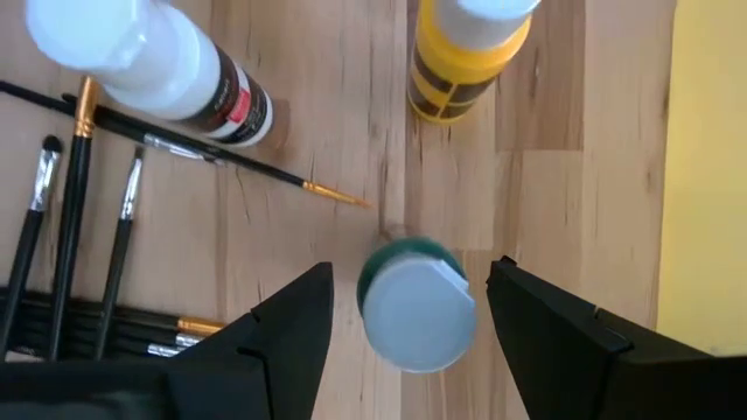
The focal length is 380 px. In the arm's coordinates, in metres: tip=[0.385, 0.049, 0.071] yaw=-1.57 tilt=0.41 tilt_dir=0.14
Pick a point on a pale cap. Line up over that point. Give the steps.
Pale cap: at (417, 314)
Spot straight below the gripper: (418, 275)
Error right in the picture ≈ -0.001 m
Error up in the picture ≈ -0.009 m
Picture right, in the arm's axes = (cos(yaw), sin(yaw)) = (cos(-1.57), sin(-1.57)) = (0.001, -1.000)
Picture up, in the arm's axes = (-sin(yaw), cos(yaw)) = (1.000, 0.001)
Move = error right × picture right + error up × picture up = -0.001 × (0.001, -1.000) + (-0.009) × (1.000, 0.001) = (-0.009, 0.001) m
New position = tip + move = (0.385, 0.049) + (-0.009, 0.001) = (0.376, 0.050) m
Distance to move = √((-0.009)² + 0.001²) = 0.009 m
Lined up already (within 0.02 m)? 0.009 < 0.02, so yes
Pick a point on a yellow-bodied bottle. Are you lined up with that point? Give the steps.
Yellow-bodied bottle: at (461, 63)
Spot straight below the gripper: (418, 275)
Error right in the picture ≈ 0.013 m
Error up in the picture ≈ 0.064 m
Picture right, in the arm's axes = (cos(yaw), sin(yaw)) = (cos(-1.57), sin(-1.57)) = (0.001, -1.000)
Picture up, in the arm's axes = (-sin(yaw), cos(yaw)) = (1.000, 0.001)
Move = error right × picture right + error up × picture up = 0.013 × (0.001, -1.000) + 0.064 × (1.000, 0.001) = (0.064, -0.013) m
New position = tip + move = (0.385, 0.049) + (0.064, -0.013) = (0.449, 0.036) m
Distance to move = √(0.064² + (-0.013)²) = 0.065 m
Lined up (within 0.02 m)? 0.065 ≥ 0.02, so no
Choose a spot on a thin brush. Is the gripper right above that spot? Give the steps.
Thin brush: at (235, 165)
Spot straight below the gripper: (418, 275)
Error right in the picture ≈ -0.089 m
Error up in the picture ≈ 0.045 m
Picture right, in the arm's axes = (cos(yaw), sin(yaw)) = (cos(-1.57), sin(-1.57)) = (0.001, -1.000)
Picture up, in the arm's axes = (-sin(yaw), cos(yaw)) = (1.000, 0.001)
Move = error right × picture right + error up × picture up = -0.089 × (0.001, -1.000) + 0.045 × (1.000, 0.001) = (0.045, 0.089) m
New position = tip + move = (0.385, 0.049) + (0.045, 0.089) = (0.430, 0.138) m
Distance to move = √(0.045² + 0.089²) = 0.100 m
Lined up (within 0.02 m)? 0.100 ≥ 0.02, so no
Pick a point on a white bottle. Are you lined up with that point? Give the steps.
White bottle: at (165, 70)
Spot straight below the gripper: (418, 275)
Error right in the picture ≈ -0.072 m
Error up in the picture ≈ 0.058 m
Picture right, in the arm's axes = (cos(yaw), sin(yaw)) = (cos(-1.57), sin(-1.57)) = (0.001, -1.000)
Picture up, in the arm's axes = (-sin(yaw), cos(yaw)) = (1.000, 0.001)
Move = error right × picture right + error up × picture up = -0.072 × (0.001, -1.000) + 0.058 × (1.000, 0.001) = (0.058, 0.072) m
New position = tip + move = (0.385, 0.049) + (0.058, 0.072) = (0.443, 0.121) m
Distance to move = √(0.058² + 0.072²) = 0.092 m
Lined up (within 0.02 m)? 0.092 ≥ 0.02, so no
